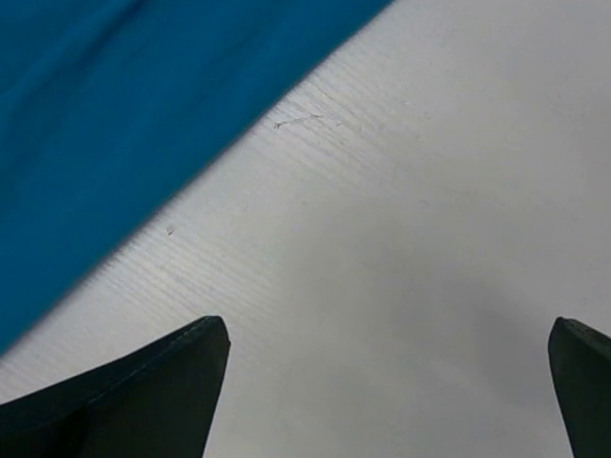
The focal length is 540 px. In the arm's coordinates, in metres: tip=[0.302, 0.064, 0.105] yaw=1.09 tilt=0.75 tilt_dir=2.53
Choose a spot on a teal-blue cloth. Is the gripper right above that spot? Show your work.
Teal-blue cloth: at (119, 51)
Going straight down, the gripper lands at: (363, 273)
Offset right in the image ≈ -0.102 m
Offset up in the image ≈ 0.099 m
Image right, in the arm's axes = (cos(yaw), sin(yaw)) = (cos(1.09), sin(1.09)) = (0.462, 0.887)
Image up, in the arm's axes = (-sin(yaw), cos(yaw)) = (-0.887, 0.462)
Move = offset right × image right + offset up × image up = -0.102 × (0.462, 0.887) + 0.099 × (-0.887, 0.462) = (-0.135, -0.045) m
Goal = tip + move = (0.302, 0.064) + (-0.135, -0.045) = (0.167, 0.019) m
Distance to move = √((-0.135)² + (-0.045)²) = 0.142 m
Lined up (within 0.02 m)? 0.142 ≥ 0.02, so no
